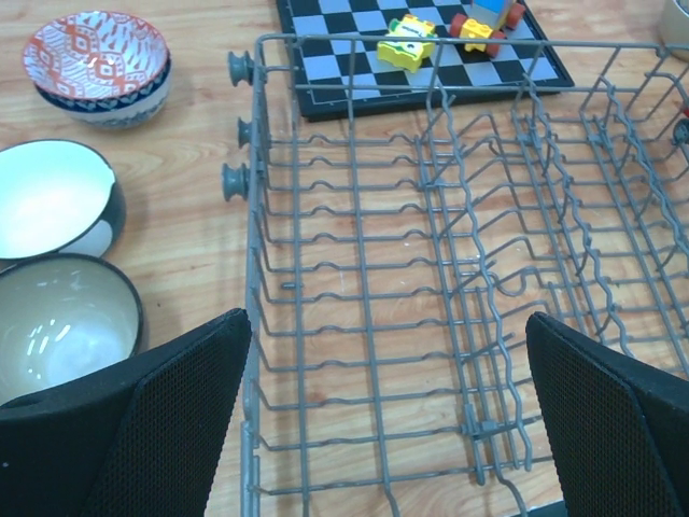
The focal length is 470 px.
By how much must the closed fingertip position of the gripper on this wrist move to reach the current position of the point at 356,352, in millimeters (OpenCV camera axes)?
(-2, 57, 233)

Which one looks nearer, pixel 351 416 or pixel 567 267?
pixel 351 416

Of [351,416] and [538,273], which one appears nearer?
[351,416]

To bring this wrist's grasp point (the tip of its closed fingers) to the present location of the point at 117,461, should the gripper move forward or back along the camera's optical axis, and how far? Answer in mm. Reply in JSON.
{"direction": "back", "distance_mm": 67}

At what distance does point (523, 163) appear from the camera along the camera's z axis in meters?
0.479

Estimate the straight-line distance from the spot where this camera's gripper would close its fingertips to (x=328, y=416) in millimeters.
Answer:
233

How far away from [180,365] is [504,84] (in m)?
0.511

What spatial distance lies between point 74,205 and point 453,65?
0.410 m

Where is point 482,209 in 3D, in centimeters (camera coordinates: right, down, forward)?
(13.7, -4.8, 45.1)

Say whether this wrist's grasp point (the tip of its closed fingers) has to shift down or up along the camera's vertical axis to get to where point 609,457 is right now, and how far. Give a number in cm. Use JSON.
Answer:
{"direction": "down", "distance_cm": 2.0}

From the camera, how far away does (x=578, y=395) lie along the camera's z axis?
0.337ft

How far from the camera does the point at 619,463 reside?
3.30 inches

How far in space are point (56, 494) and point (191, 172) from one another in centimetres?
42.9

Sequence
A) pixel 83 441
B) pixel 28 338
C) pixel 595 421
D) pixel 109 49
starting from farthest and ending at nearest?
pixel 109 49
pixel 28 338
pixel 595 421
pixel 83 441

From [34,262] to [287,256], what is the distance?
184 millimetres

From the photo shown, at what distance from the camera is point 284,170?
47.0 centimetres

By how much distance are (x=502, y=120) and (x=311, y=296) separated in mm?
297

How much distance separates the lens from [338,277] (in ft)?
1.355

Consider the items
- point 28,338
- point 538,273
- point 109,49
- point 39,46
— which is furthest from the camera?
point 109,49

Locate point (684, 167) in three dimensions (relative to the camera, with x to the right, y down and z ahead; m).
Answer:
(0.381, -0.102, 0.485)

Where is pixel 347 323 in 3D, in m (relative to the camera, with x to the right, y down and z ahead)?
(0.003, 0.055, 0.394)

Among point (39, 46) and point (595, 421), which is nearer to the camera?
point (595, 421)

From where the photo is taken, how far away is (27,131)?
1.595 ft

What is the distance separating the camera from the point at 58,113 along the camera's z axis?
1.636 ft

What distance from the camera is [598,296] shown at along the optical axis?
40.6cm

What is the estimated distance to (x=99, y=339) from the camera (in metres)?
0.368

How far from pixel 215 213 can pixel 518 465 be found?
1.102 feet
